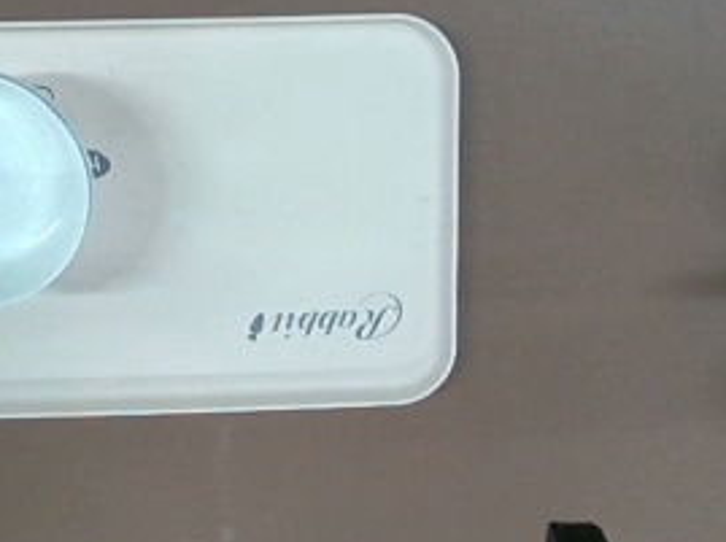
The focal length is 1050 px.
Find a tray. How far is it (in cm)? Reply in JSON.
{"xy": [246, 171], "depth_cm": 57.1}
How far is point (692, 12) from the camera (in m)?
0.567
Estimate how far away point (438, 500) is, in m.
0.614
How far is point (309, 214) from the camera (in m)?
0.576
